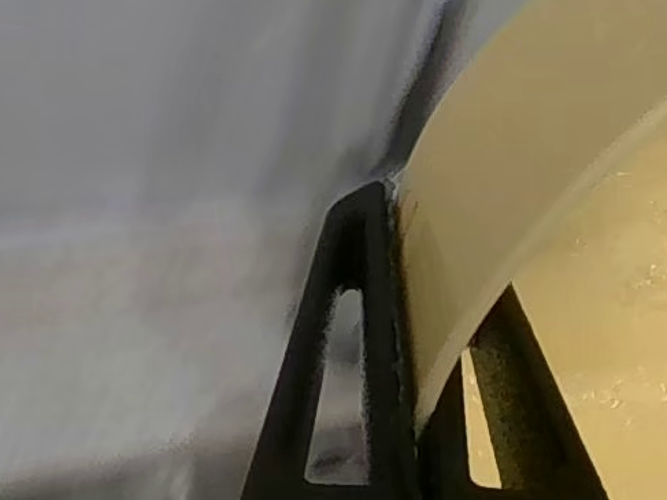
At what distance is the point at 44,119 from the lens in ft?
1.347

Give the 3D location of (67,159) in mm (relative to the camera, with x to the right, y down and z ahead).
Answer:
(-129, -44, 427)

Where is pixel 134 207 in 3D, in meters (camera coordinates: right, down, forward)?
(-0.103, -0.022, 0.456)

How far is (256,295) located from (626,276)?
34.2 centimetres

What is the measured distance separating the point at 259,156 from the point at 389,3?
4.00 inches

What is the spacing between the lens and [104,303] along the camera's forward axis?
18.16 inches

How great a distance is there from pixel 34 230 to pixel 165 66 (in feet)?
0.352

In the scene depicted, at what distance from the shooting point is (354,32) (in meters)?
0.439

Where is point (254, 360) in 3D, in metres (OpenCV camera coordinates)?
(-0.041, 0.057, 0.454)

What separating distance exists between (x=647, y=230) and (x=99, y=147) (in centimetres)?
32.1

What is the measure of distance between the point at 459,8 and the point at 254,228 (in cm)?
15.8

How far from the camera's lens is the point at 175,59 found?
41.6 cm

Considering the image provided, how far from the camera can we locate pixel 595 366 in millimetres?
166

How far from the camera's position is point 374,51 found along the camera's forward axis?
17.73 inches

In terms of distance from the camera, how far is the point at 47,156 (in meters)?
0.422

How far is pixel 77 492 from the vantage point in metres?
0.390

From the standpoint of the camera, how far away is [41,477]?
0.384 meters

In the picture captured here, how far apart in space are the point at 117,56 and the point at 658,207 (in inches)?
11.93
